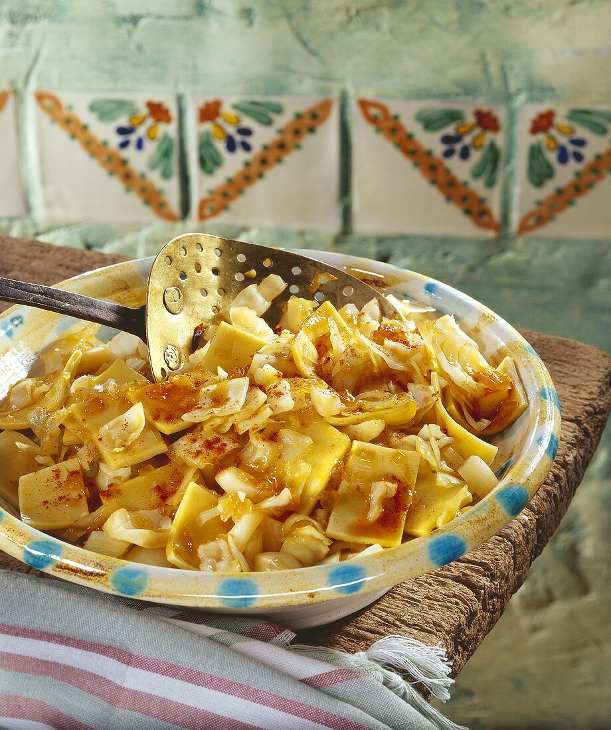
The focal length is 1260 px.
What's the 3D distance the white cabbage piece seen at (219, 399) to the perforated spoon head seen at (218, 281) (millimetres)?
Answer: 85 mm.
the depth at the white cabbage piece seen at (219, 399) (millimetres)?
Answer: 583 mm.
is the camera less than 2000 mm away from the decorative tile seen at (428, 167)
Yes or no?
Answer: Yes.
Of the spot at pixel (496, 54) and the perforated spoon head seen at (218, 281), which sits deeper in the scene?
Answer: The spot at pixel (496, 54).
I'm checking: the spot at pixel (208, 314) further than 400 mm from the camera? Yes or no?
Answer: Yes.
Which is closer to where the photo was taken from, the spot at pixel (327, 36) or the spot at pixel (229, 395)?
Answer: The spot at pixel (229, 395).
